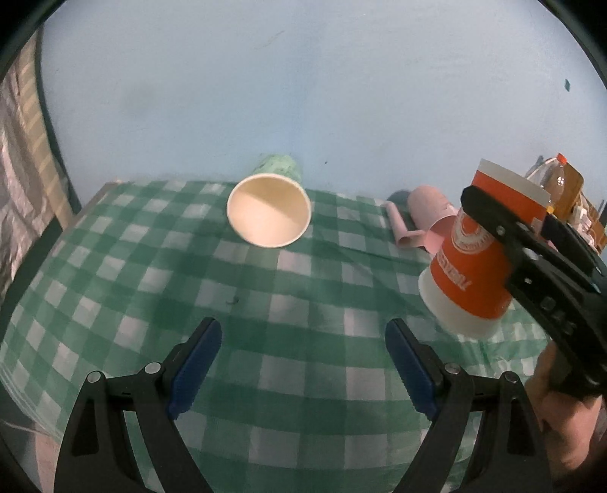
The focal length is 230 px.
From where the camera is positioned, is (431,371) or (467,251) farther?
(467,251)

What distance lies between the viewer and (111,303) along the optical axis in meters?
0.172

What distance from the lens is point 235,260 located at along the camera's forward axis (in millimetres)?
241

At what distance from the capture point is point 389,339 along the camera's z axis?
10.5 centimetres

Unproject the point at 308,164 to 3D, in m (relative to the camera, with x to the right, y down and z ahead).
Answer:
(0.010, -0.143, 0.347)

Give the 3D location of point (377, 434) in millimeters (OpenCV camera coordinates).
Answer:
(60, 142, 137)

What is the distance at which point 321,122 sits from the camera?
29.8cm

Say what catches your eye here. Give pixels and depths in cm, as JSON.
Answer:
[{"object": "green patterned cup", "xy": [269, 212], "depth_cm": 26.9}, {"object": "green checked tablecloth", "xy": [266, 303], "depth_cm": 21.1}, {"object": "pink cup", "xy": [428, 209], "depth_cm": 29.2}]

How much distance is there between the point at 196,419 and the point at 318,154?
1.188 ft

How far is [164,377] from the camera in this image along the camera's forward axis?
6.2cm

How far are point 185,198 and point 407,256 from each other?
32.6cm

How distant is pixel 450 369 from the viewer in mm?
66

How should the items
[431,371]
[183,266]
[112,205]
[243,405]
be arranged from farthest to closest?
[112,205] → [183,266] → [243,405] → [431,371]

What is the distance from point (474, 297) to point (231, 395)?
184 mm

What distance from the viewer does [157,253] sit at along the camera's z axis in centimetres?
22.7

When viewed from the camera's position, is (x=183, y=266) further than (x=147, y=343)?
Yes

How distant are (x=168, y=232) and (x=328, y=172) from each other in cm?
25.6

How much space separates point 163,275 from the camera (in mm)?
210
